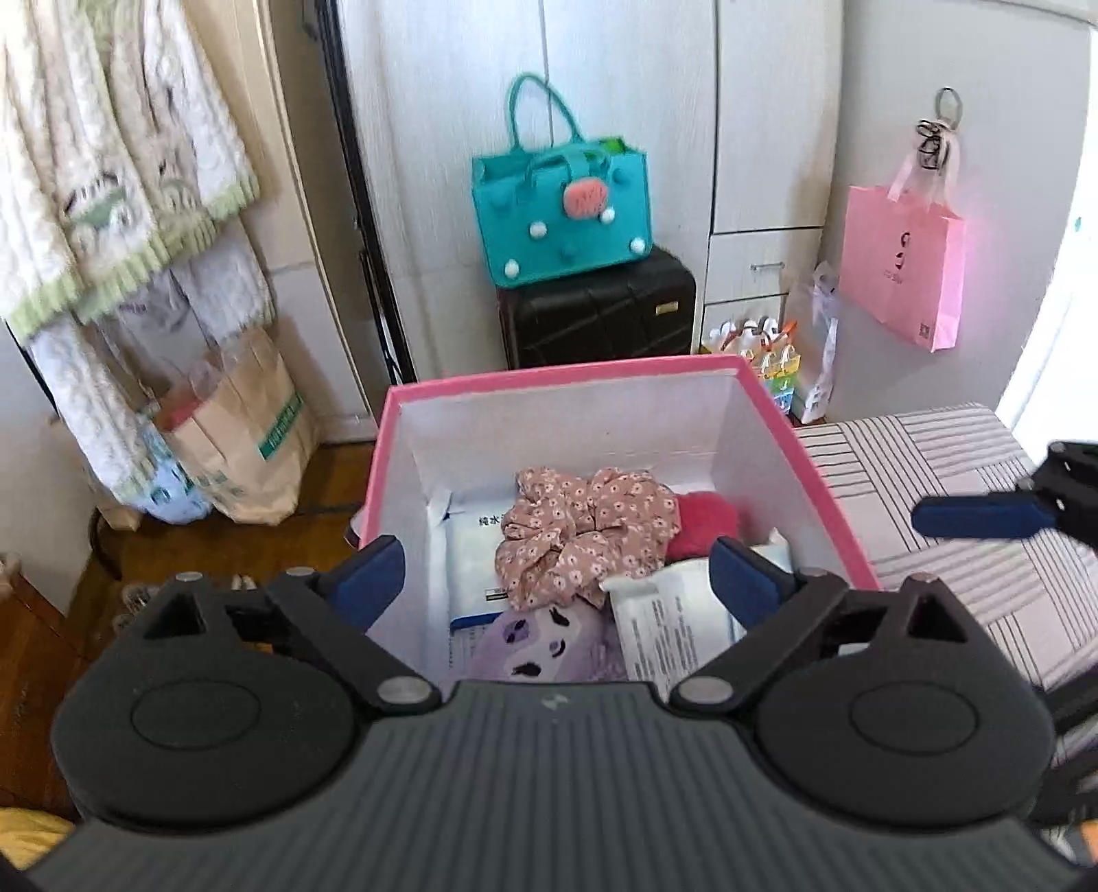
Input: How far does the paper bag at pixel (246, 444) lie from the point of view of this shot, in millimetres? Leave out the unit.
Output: 871
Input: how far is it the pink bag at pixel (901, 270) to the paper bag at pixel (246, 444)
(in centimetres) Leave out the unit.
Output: 132.1
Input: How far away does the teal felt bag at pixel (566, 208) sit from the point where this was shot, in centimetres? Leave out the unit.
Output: 76.5
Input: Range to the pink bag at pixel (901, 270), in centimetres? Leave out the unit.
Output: 80.0
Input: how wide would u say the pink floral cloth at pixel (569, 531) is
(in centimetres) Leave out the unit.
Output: 9.2
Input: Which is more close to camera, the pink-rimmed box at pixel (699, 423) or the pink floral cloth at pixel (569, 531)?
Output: pink floral cloth
